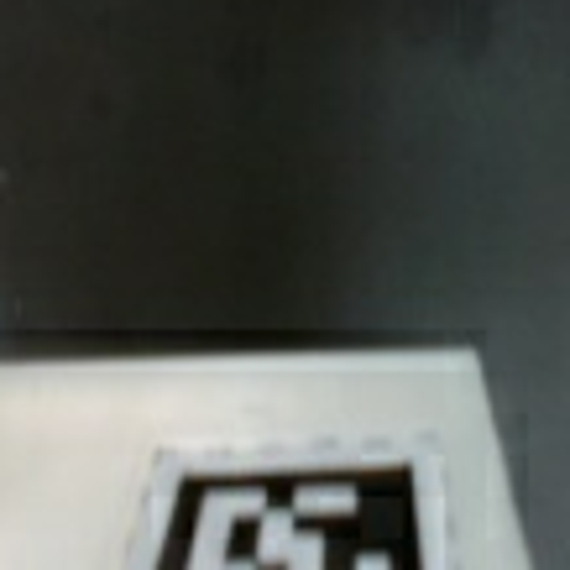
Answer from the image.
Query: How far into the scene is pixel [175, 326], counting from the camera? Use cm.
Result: It's roughly 14.0 cm from the lens.
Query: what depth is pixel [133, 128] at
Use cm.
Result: Maybe 13.4 cm.
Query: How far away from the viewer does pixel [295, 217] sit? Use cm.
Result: The camera is 13.5 cm from pixel [295, 217].
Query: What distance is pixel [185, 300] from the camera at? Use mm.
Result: Roughly 139 mm.
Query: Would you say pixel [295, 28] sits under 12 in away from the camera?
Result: Yes.
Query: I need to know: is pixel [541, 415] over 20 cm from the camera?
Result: No.
